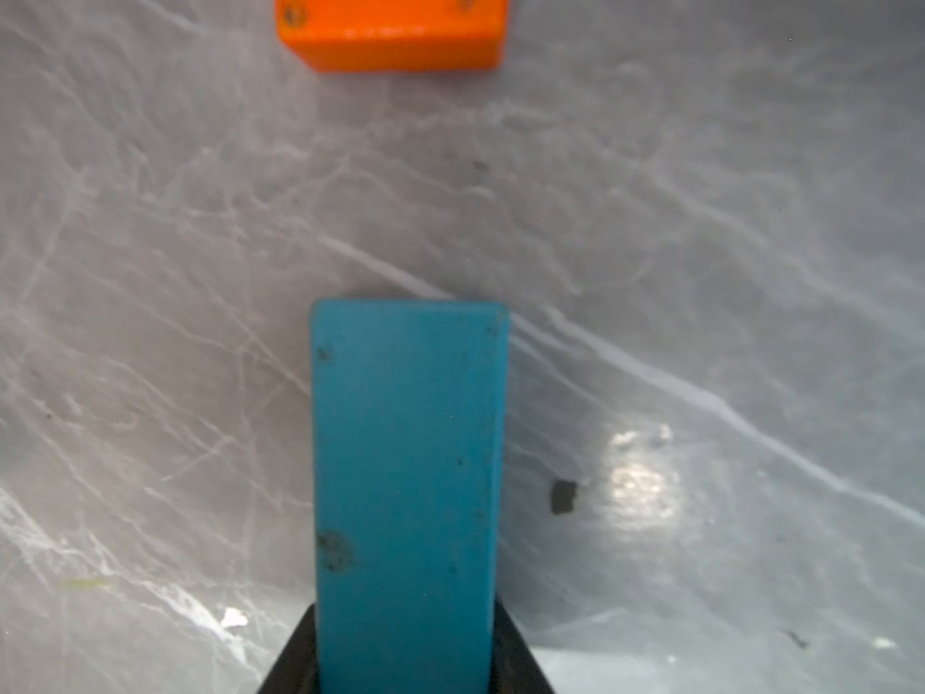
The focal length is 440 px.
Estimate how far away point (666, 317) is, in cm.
7.1
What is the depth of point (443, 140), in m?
0.069
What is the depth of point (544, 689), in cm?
7.0
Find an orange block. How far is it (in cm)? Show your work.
Position in the image: (344, 33)
Edge pixels: (279, 35), (505, 35)
Span in the image = 505 - 279 = 226 px
True span ≈ 2.8 cm
Distance from the camera = focal length · true span / span in the image = 440 · 2.8 / 226 = 5.5 cm
